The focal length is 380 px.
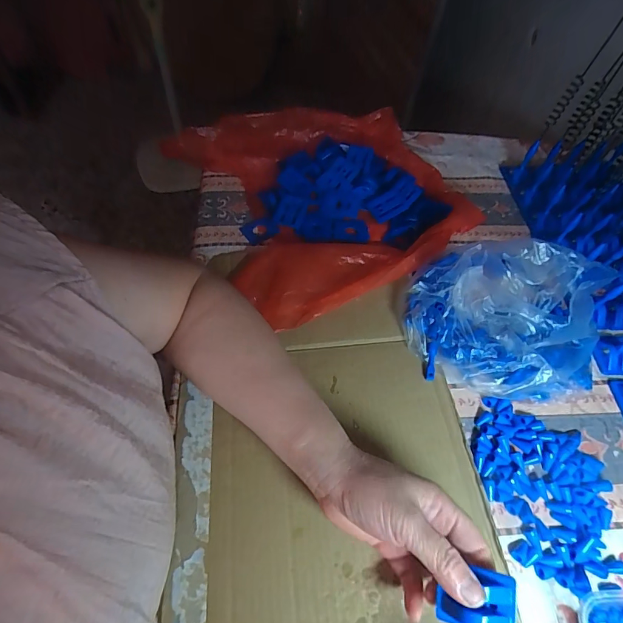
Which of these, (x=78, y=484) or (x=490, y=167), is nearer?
(x=78, y=484)

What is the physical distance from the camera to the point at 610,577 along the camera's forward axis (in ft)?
0.956

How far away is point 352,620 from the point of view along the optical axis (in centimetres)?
26.8

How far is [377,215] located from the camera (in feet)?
1.626

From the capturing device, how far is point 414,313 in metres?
0.380

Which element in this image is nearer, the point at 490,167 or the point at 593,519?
the point at 593,519

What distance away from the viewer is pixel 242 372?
0.297m

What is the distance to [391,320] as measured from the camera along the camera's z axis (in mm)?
404

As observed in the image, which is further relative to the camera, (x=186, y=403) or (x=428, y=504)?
(x=186, y=403)

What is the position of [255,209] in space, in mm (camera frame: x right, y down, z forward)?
(-72, -131, 491)

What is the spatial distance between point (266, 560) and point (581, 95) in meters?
0.625

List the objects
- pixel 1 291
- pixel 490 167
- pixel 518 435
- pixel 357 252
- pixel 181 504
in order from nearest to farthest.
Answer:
pixel 1 291, pixel 181 504, pixel 518 435, pixel 357 252, pixel 490 167

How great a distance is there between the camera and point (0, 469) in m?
0.173

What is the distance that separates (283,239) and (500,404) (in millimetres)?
292

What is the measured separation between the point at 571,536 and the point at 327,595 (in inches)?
7.78

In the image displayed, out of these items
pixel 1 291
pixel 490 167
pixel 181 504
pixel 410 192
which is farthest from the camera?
pixel 490 167

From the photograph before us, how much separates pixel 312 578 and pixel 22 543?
19.2cm

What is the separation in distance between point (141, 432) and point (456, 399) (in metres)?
0.277

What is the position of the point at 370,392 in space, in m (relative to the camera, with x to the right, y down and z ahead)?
(0.055, 0.076, 0.360)

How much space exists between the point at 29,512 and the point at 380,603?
23.5 centimetres

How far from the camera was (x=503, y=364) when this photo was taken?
0.345 m

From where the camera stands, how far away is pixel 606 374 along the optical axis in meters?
0.394

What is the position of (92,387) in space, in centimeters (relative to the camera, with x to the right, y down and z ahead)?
(-12.5, 4.4, 21.9)
